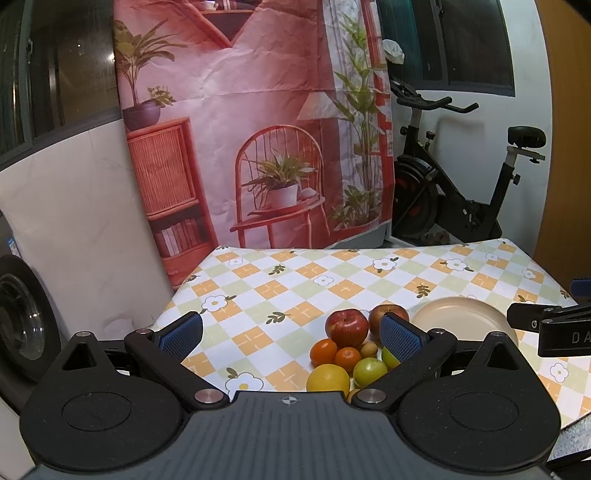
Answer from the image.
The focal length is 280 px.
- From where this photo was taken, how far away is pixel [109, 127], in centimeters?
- Roughly 87.8 cm from the viewpoint.
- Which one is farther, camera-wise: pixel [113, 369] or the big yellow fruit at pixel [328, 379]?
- the big yellow fruit at pixel [328, 379]
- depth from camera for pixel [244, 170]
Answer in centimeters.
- 98.5 cm.
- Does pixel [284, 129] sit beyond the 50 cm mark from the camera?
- Yes.
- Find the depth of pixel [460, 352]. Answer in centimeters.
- Looks like 8.1 cm.
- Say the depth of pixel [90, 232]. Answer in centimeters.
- The camera is 96.9 cm from pixel [90, 232].
